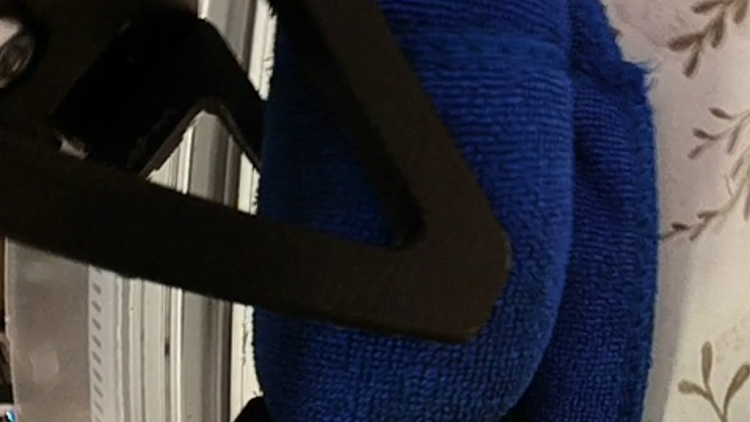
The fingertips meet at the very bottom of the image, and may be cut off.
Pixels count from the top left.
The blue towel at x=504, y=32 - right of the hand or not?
yes

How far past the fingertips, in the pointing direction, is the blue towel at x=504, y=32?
0.9 cm

